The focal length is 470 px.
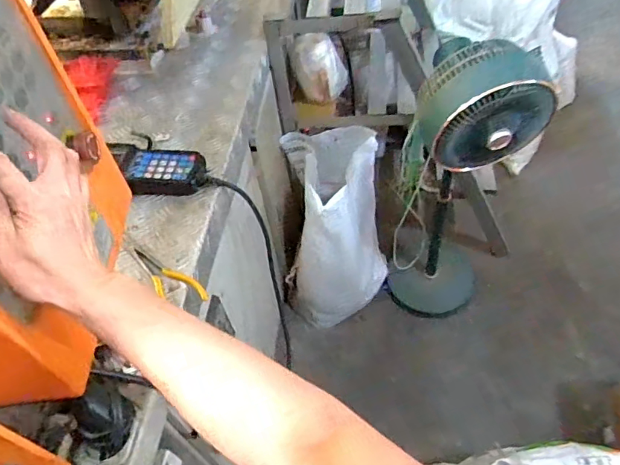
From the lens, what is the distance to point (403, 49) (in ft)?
3.85

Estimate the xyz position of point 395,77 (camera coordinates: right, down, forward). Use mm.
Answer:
(274, -497, 1507)

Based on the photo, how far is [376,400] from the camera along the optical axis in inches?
59.55

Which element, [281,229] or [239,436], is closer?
[239,436]

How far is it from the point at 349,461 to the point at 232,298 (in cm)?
70.3

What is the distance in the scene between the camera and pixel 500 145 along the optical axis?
94.3 cm

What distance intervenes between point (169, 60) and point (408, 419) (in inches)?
48.31

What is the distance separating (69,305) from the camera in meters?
0.36

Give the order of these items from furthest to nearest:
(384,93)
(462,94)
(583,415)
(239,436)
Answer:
1. (384,93)
2. (583,415)
3. (462,94)
4. (239,436)

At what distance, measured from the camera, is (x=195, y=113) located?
1.04m

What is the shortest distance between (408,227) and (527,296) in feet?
1.67

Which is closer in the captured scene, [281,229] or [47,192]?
[47,192]

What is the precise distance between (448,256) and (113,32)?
1123 mm

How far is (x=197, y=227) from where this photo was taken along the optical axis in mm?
828

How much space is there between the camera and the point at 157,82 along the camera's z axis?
1101 millimetres

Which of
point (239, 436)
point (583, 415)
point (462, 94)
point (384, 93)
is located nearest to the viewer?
point (239, 436)

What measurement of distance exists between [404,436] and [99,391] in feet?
3.66

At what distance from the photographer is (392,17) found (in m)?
1.14

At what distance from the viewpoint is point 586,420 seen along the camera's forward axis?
120.7 centimetres

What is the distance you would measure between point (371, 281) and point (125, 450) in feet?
3.30

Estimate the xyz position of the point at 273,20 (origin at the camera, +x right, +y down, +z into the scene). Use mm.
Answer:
(-89, -519, 1173)

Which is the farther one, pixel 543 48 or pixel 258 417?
pixel 543 48

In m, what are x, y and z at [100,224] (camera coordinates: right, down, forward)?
(-0.239, -0.009, 0.563)
